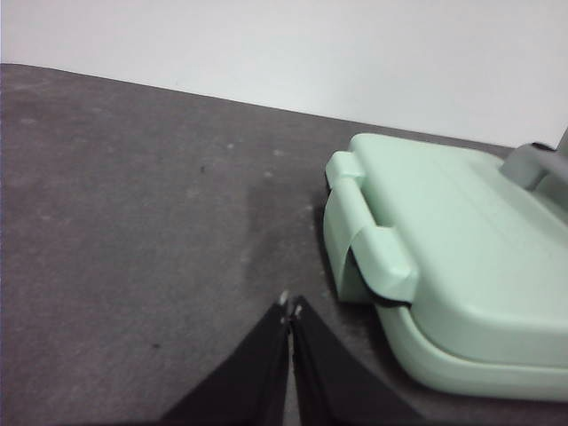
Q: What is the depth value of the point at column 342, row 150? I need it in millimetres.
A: It's about 598 millimetres away.
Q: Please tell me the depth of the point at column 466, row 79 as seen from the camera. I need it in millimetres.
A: It's roughly 712 millimetres from the lens.
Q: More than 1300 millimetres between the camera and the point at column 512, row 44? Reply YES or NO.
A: NO
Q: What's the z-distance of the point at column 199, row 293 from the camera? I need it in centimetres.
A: Its depth is about 29.6 centimetres.
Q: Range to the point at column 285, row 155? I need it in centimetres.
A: Maybe 53.9 centimetres.
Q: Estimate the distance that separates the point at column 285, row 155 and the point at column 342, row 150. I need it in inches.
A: My estimate is 4.1 inches.
